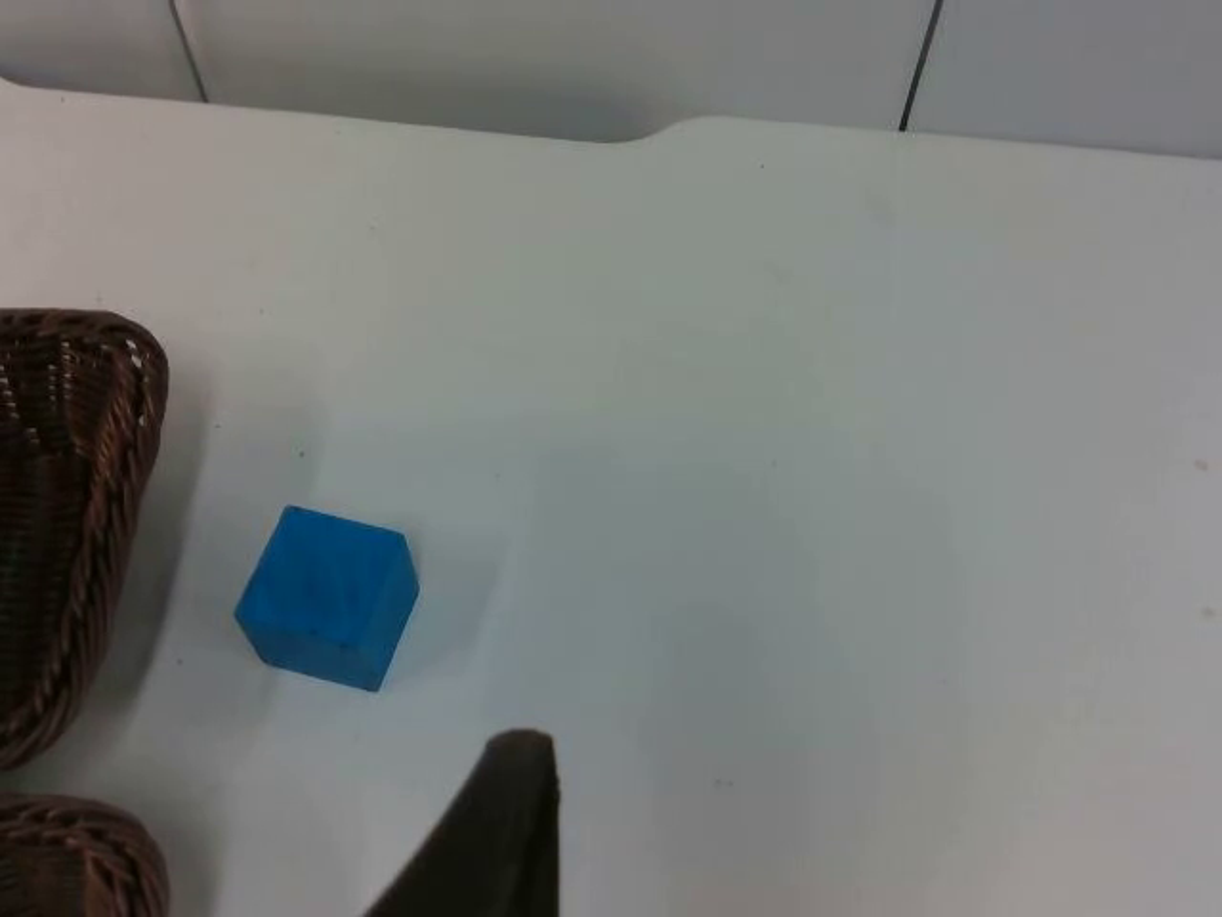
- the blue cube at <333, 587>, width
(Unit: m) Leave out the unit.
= 0.064
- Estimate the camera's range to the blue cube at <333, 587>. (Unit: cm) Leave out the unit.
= 43.5
